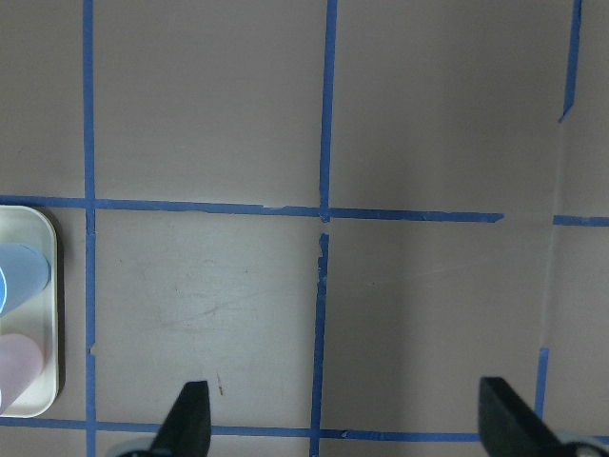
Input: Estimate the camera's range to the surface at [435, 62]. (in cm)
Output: 44.4 cm
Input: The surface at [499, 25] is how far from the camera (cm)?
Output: 44.1 cm
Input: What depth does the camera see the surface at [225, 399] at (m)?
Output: 0.475 m
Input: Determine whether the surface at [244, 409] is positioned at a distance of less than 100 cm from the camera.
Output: Yes
